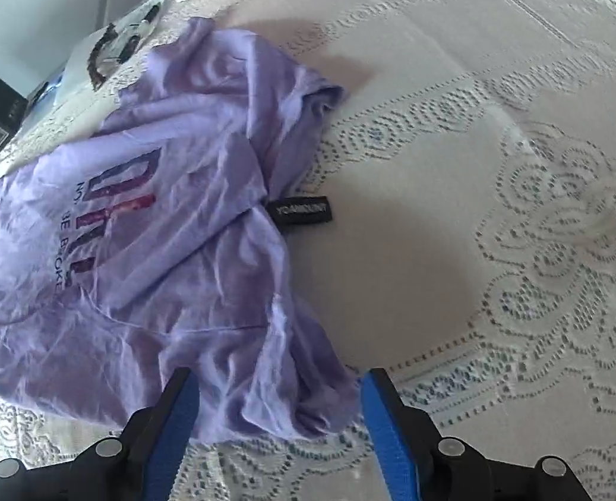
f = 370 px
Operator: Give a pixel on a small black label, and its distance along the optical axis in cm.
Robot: <300, 213>, 19 cm
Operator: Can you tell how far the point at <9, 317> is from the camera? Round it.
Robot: Roughly 26 cm
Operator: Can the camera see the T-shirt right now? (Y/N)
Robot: Y
